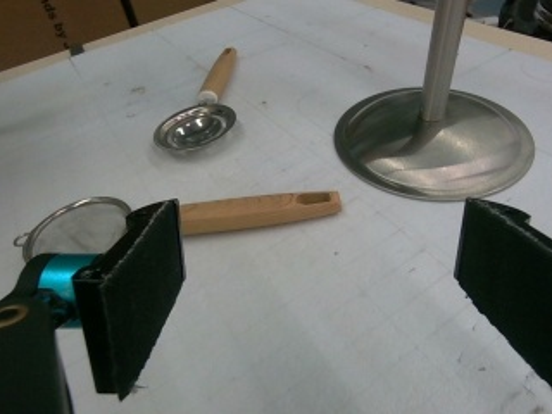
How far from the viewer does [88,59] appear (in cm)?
51.5

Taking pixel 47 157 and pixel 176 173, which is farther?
pixel 47 157

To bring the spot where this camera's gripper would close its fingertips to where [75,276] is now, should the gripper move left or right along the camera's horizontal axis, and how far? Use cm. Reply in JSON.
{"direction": "left", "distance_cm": 4.6}

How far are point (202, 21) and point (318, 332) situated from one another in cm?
52.0

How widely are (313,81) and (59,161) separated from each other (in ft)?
0.84

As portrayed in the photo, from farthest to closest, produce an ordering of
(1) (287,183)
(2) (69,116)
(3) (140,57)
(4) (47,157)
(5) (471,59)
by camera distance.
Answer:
1. (3) (140,57)
2. (2) (69,116)
3. (5) (471,59)
4. (4) (47,157)
5. (1) (287,183)

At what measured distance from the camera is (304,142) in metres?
0.31

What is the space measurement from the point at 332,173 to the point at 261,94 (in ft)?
0.49

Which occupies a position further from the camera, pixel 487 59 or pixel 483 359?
pixel 487 59

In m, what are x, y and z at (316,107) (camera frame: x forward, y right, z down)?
(0.349, 0.038, -0.092)

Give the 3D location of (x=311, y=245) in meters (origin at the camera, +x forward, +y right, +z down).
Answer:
(0.232, 0.022, 0.024)

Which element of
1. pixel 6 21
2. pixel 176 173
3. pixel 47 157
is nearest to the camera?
pixel 176 173

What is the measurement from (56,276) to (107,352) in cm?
1.9

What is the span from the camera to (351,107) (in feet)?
1.10

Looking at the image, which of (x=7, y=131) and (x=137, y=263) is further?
(x=7, y=131)

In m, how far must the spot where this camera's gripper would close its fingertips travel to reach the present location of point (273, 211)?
0.13

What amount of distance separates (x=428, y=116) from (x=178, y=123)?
21.2cm

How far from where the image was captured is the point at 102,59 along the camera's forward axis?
1.664ft

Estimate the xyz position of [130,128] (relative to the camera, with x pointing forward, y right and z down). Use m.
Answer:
(0.368, -0.143, -0.077)

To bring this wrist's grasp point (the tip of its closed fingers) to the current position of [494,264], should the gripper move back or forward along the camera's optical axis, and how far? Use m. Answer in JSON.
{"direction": "back", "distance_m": 0.027}

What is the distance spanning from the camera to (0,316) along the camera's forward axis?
2.41 inches

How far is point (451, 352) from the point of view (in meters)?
0.17

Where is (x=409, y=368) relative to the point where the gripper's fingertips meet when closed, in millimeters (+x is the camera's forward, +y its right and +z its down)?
(59, 51, 66)

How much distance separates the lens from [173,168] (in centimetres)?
31.1

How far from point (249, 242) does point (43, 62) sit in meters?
0.48

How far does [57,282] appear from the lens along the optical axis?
7.2cm

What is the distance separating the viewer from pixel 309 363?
0.18 m
